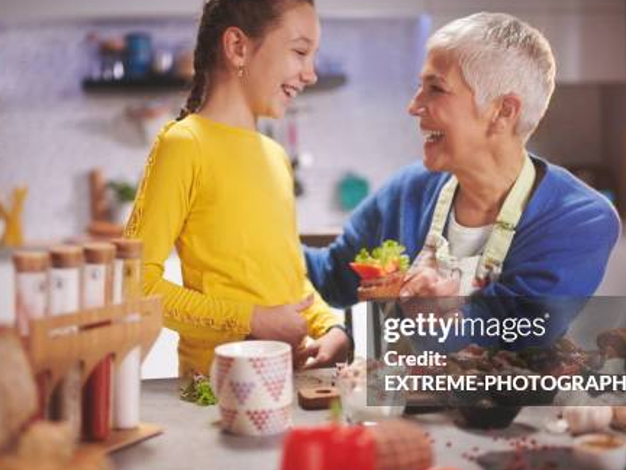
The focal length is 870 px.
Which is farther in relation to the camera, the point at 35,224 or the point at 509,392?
the point at 35,224

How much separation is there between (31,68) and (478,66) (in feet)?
10.1

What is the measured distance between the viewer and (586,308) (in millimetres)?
1993

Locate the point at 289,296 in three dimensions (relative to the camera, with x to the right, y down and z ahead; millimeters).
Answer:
(-53, 135, 1914)

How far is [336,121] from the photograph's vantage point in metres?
4.61

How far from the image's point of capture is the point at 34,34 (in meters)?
4.32

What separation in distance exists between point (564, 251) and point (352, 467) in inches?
43.2

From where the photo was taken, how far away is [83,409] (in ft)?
3.84

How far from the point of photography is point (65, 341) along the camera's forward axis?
1075 mm

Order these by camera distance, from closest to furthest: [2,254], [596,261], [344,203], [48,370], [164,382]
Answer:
[48,370] → [164,382] → [596,261] → [2,254] → [344,203]

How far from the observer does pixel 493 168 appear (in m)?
1.91

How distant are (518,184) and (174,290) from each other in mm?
775

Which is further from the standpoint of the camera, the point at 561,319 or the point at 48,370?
the point at 561,319

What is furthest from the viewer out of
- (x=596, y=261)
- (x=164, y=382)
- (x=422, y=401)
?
(x=596, y=261)

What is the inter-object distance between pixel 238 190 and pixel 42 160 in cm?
286

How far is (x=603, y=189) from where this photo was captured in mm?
4576

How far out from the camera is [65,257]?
109 cm

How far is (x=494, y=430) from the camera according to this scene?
4.06 ft

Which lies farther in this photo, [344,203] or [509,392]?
[344,203]

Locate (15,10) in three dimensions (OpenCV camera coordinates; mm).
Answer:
(-1333, -1002, 3895)

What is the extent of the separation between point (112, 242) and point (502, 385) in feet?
1.92

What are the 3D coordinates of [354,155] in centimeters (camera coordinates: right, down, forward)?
(22, -42, 463)

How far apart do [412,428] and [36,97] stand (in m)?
3.78
